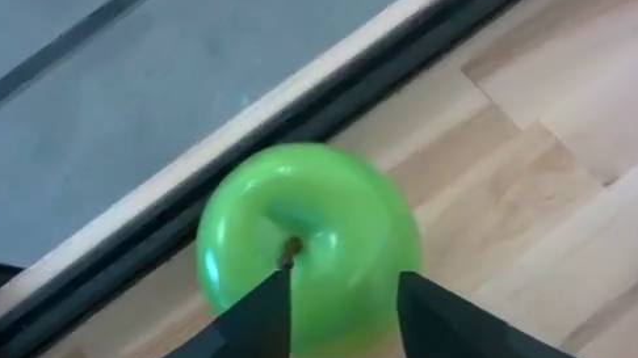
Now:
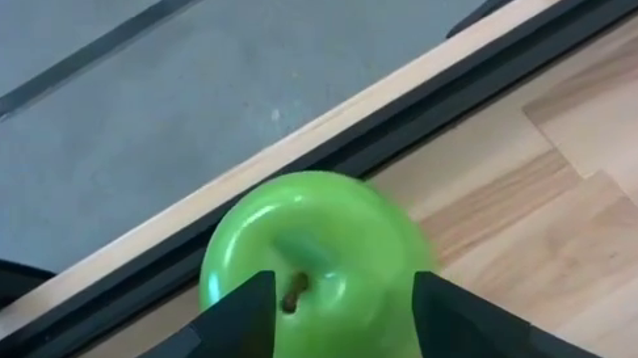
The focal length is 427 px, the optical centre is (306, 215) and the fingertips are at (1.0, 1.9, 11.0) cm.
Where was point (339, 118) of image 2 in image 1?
[295, 86]
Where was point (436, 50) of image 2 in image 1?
[378, 17]
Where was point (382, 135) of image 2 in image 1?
[338, 95]
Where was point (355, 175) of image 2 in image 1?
[317, 138]
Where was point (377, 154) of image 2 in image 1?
[335, 114]
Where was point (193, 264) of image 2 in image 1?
[162, 239]
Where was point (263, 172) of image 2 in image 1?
[224, 145]
